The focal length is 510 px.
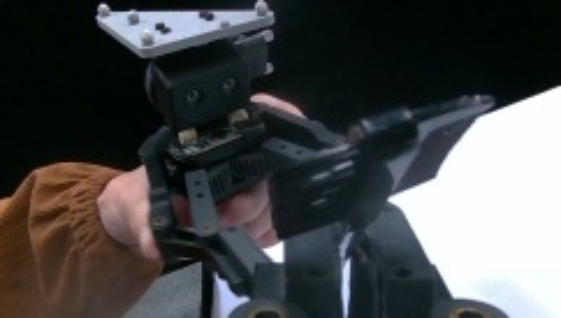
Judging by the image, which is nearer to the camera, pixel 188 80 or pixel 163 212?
pixel 163 212

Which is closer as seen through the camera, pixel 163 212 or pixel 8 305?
pixel 163 212

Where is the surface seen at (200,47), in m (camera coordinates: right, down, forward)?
(-0.038, -0.053, 0.248)

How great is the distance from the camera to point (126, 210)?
0.30 m

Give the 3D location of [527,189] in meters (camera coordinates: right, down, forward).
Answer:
(0.197, 0.024, 0.395)

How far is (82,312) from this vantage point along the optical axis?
13.73 inches

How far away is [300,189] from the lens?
0.249 ft

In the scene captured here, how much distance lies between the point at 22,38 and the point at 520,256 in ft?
2.83

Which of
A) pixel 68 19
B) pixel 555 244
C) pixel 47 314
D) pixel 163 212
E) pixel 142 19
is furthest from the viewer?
pixel 68 19

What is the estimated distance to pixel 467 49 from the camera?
96.4cm

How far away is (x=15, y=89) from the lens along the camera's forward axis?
910 millimetres

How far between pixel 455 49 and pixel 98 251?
0.82m

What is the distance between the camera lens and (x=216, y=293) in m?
0.41

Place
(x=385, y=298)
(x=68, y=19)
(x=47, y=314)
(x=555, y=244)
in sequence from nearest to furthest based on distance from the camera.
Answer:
(x=385, y=298) → (x=555, y=244) → (x=47, y=314) → (x=68, y=19)

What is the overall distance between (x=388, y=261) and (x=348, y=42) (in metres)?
0.90

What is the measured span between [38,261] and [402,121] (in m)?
0.32

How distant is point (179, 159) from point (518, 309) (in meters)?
0.21

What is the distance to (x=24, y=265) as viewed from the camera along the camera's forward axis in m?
0.34

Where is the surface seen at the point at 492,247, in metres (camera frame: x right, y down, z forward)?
(0.149, 0.062, 0.346)

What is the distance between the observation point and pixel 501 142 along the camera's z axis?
1.568ft

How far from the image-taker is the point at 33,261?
341 millimetres

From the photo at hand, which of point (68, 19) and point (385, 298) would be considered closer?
point (385, 298)

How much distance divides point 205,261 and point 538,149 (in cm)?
35.7
